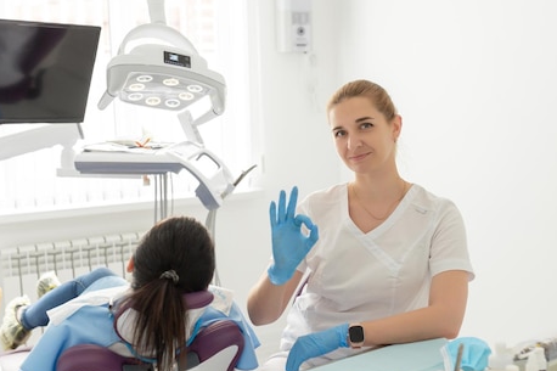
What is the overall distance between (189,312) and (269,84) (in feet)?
7.37

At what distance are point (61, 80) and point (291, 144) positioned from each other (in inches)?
72.6

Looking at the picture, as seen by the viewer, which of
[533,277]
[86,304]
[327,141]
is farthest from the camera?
[327,141]

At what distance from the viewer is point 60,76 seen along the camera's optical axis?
204 cm

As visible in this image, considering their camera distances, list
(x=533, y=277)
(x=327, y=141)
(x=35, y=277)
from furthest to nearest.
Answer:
(x=327, y=141), (x=35, y=277), (x=533, y=277)

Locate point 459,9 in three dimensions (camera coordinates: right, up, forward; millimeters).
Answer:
(718, 701, 2953)

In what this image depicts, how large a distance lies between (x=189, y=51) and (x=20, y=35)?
17.4 inches

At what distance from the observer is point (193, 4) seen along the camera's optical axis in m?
3.60

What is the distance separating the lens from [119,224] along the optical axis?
3383 mm

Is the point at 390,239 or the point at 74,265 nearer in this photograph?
the point at 390,239

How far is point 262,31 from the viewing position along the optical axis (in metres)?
3.64

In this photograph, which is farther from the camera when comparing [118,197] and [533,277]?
[118,197]

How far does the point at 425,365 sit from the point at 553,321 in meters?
1.35

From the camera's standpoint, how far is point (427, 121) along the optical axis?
316cm

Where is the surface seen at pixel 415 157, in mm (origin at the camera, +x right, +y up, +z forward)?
(604, 123, 3248)

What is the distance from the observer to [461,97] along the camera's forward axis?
2.96m

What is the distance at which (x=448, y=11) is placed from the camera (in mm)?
3013

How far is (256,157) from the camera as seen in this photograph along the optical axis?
3.71 meters

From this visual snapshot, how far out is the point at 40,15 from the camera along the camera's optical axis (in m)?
3.24

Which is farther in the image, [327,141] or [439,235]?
[327,141]

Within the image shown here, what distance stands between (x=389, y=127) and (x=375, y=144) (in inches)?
3.4

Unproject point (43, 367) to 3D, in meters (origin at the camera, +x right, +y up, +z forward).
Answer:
(-0.49, -0.38, 1.50)

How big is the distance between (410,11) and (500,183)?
36.2 inches
